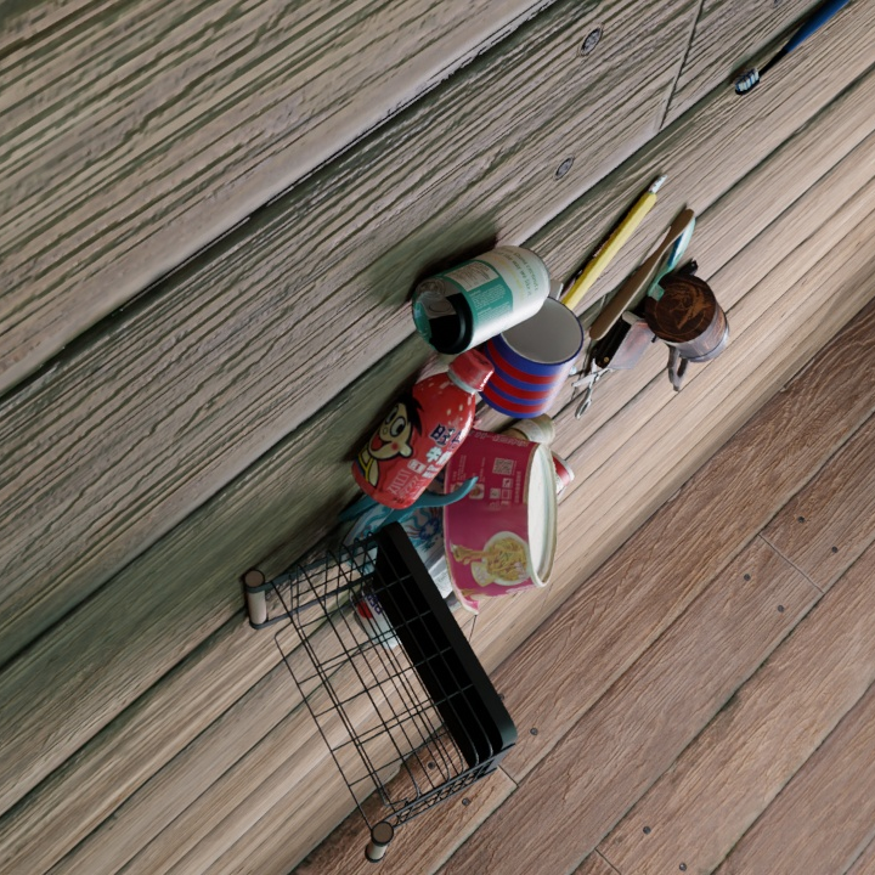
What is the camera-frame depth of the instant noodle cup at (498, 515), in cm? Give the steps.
Opposite edges: (474, 430), (475, 613)
Real span parallel to the image plane ≈ 17.6 cm
Span in pixels = sqrt((475 - 474)^2 + (613 - 430)^2) = 183 px
Focal length ≈ 1120 px
Distance from the camera = focal length * real span / span in pixels = 1120 * 17.6 / 183 = 107.7 cm
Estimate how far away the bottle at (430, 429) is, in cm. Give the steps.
Opposite edges: (484, 355), (370, 497)
Real span parallel to the image plane ≈ 14.4 cm
Span in pixels = sqrt((484 - 370)^2 + (497 - 355)^2) = 182 px
Distance from the camera = focal length * real span / span in pixels = 1120 * 14.4 / 182 = 88.6 cm
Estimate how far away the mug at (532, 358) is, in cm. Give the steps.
Opposite edges: (482, 401), (583, 328)
Real span parallel to the image plane ≈ 10.4 cm
Span in pixels = sqrt((583 - 482)^2 + (401 - 328)^2) = 125 px
Distance from the camera = focal length * real span / span in pixels = 1120 * 10.4 / 125 = 93.2 cm
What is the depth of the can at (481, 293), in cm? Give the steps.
Opposite edges: (416, 330), (548, 270)
Real span parallel to the image plane ≈ 10.0 cm
Span in pixels = sqrt((548 - 416)^2 + (330 - 270)^2) = 145 px
Distance from the camera = focal length * real span / span in pixels = 1120 * 10.0 / 145 = 77.2 cm
